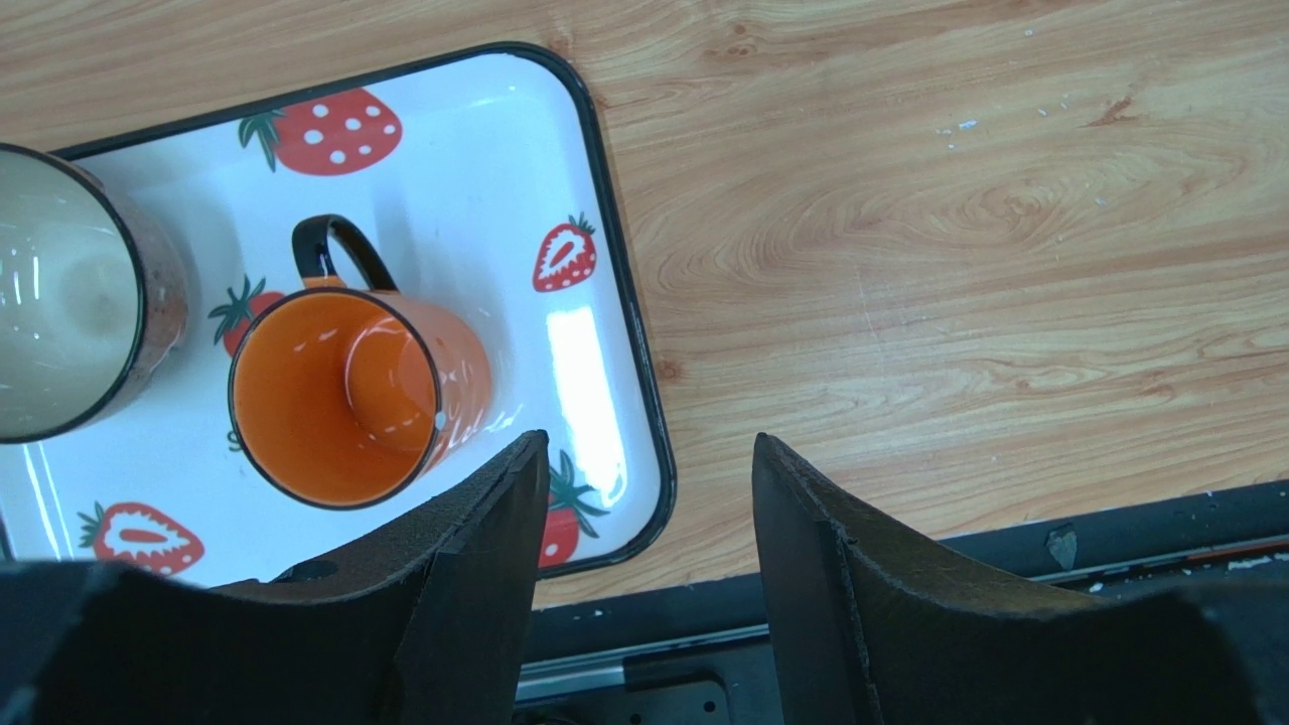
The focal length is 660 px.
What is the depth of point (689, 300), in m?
0.341
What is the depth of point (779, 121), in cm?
33.4
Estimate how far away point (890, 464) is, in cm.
34.5
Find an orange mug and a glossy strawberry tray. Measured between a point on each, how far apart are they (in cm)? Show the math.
Orange mug: at (360, 376), depth: about 33.7 cm
Glossy strawberry tray: at (445, 147), depth: about 33.4 cm
Difference across the image: about 12.6 cm
Depth difference = 33.7 - 33.4 = 0.3 cm
Distance = sqrt(difference across the image^2 + depth difference^2) = sqrt(12.6^2 + 0.3^2) = 12.6 cm
